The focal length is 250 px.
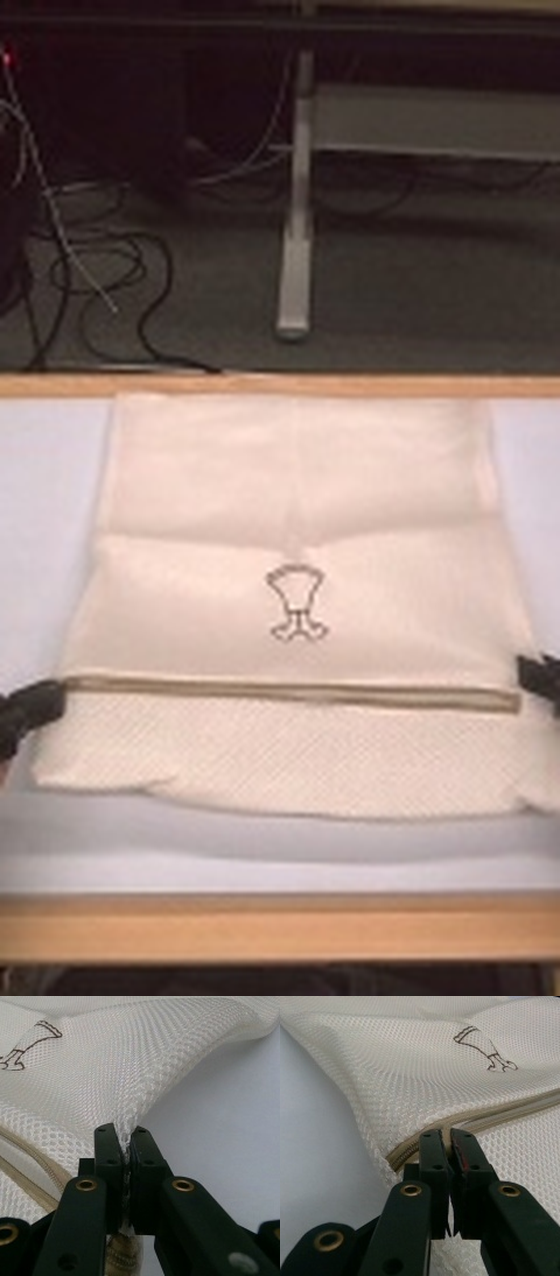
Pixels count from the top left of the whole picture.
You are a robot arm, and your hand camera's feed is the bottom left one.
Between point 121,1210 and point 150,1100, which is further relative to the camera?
point 150,1100

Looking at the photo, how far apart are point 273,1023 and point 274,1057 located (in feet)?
0.131

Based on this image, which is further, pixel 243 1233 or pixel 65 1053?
pixel 65 1053

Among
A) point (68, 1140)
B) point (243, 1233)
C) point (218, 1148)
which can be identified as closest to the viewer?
point (243, 1233)

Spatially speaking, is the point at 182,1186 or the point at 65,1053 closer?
the point at 182,1186

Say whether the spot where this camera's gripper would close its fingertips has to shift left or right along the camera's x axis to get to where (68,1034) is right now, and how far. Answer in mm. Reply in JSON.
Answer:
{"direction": "left", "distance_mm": 59}

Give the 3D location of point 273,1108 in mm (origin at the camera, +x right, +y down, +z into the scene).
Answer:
(95, -20, 202)

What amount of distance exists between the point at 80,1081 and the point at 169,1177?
148 mm

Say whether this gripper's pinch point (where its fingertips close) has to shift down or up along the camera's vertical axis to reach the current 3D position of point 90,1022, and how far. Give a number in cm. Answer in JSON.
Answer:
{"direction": "up", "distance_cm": 11.5}

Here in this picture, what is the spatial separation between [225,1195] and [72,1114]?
113 millimetres

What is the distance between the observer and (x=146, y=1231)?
81mm

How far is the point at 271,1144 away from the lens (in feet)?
0.599

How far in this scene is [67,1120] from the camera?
0.567ft

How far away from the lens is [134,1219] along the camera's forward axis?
8.3 cm

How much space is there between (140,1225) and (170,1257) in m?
0.014

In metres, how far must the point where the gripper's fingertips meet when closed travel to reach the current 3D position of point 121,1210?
0.035

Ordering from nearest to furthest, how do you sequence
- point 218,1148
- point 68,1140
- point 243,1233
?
point 243,1233
point 68,1140
point 218,1148

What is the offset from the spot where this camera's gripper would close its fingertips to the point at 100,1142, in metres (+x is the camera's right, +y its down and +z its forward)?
(-0.004, -0.004, -0.020)

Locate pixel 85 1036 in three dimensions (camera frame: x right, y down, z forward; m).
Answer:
(-0.050, -0.092, 0.229)

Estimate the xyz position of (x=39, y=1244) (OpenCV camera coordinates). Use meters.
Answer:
(-0.025, 0.027, 0.059)

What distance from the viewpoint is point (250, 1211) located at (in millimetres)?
156

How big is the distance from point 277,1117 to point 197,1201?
0.156 m

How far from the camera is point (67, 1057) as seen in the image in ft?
0.721

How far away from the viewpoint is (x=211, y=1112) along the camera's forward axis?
0.203 metres

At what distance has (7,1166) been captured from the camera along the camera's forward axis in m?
0.129

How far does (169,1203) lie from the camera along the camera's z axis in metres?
0.067

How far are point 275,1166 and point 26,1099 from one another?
180 millimetres
